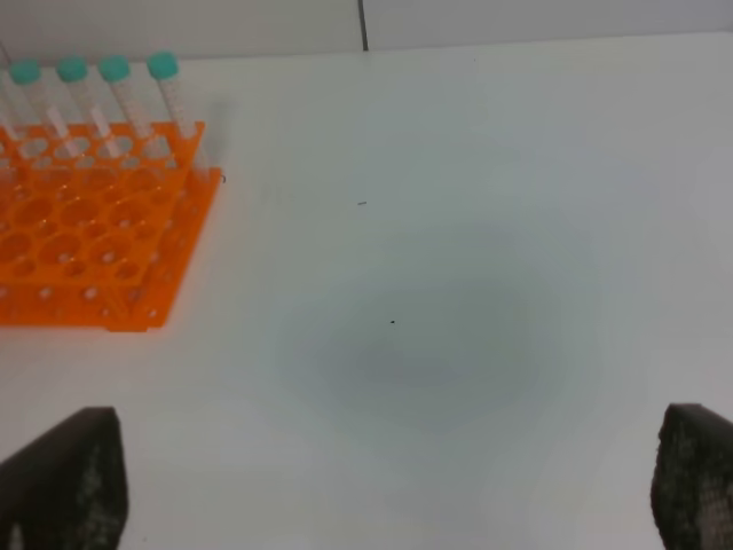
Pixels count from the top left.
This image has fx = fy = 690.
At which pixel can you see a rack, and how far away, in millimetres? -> (86, 246), 467 millimeters
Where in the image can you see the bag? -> no bag visible
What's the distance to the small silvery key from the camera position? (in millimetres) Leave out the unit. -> not visible
